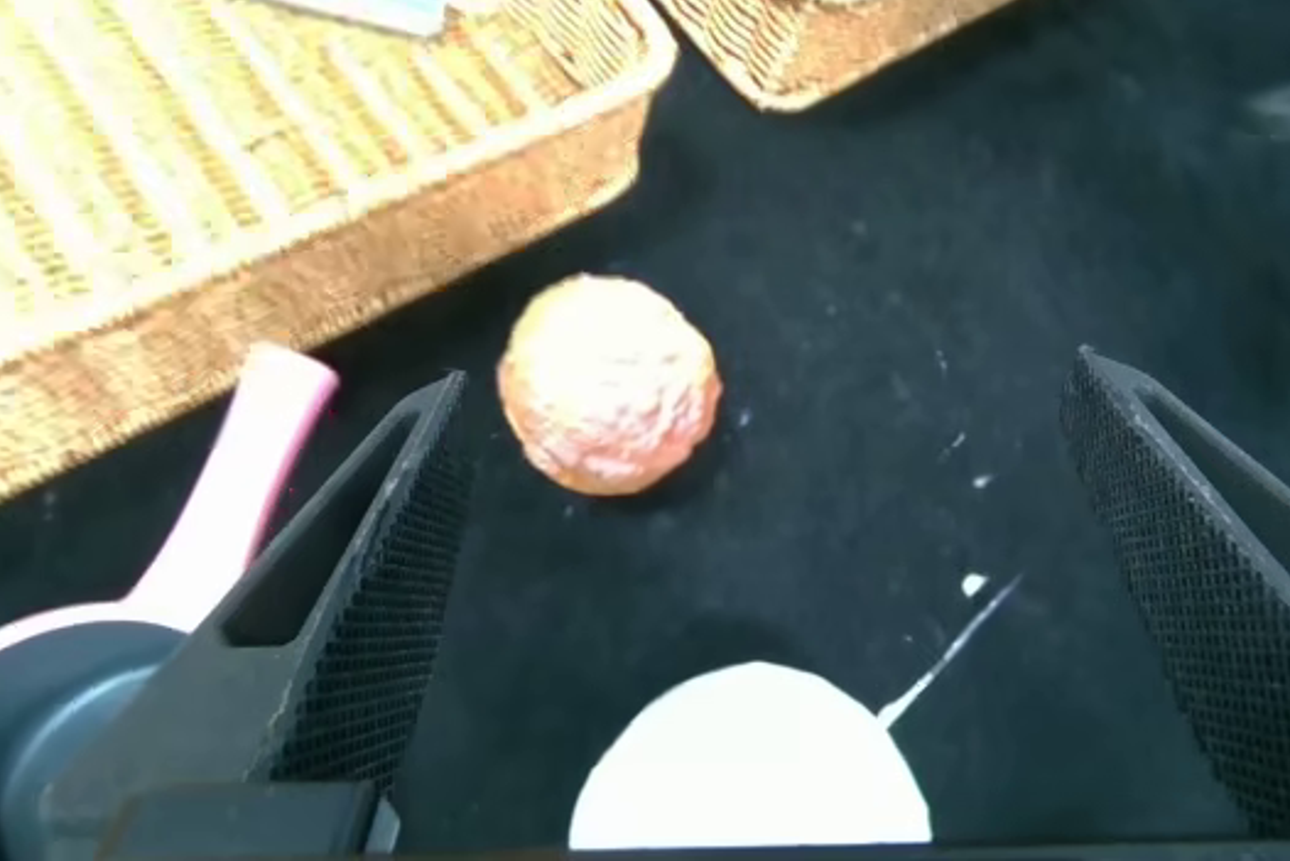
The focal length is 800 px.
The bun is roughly 7.4 centimetres across.
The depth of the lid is 22.6 centimetres.
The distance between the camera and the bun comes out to 24.7 centimetres.
